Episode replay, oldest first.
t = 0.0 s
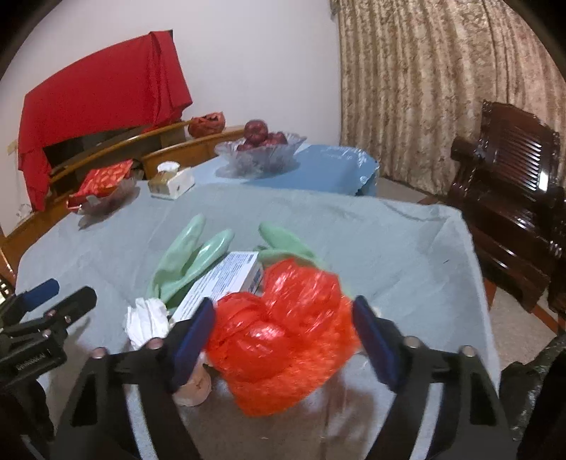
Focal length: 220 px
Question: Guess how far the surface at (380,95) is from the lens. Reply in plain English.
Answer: About 1.623m.

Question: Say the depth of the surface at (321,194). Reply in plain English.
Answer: Close to 0.373m.

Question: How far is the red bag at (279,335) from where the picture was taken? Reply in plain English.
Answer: Maybe 0.107m.

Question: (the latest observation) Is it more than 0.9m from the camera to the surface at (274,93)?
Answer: yes

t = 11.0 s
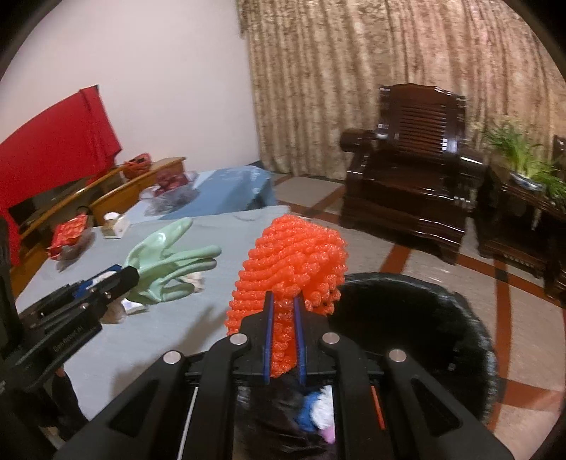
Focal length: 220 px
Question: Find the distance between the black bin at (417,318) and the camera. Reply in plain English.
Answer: Roughly 0.288m.

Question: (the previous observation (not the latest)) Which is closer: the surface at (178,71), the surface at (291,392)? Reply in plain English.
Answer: Pretty sure it's the surface at (291,392).

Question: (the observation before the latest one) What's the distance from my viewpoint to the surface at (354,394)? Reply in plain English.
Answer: Roughly 0.130m from the viewpoint.

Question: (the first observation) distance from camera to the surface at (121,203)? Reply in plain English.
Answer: About 0.526m.

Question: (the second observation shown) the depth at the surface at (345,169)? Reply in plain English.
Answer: Looks like 2.087m.

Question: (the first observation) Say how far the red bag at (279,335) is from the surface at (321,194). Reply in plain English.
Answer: About 0.305m, straight-line.

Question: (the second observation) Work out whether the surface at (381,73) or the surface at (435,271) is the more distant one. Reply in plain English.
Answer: The surface at (381,73) is farther.

